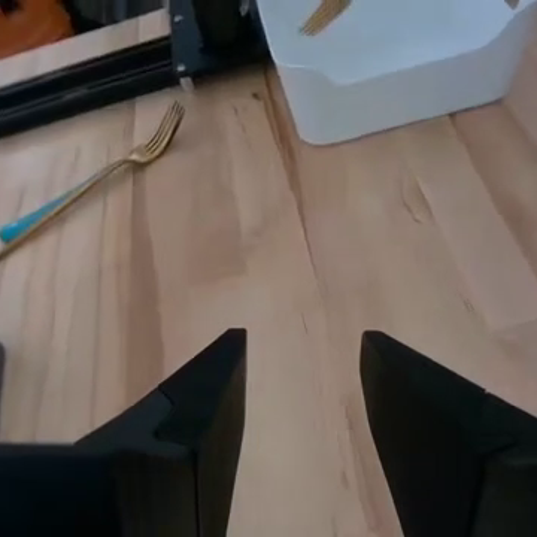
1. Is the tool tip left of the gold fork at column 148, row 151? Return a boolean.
False
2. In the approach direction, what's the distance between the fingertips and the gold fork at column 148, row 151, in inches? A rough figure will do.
14 in.
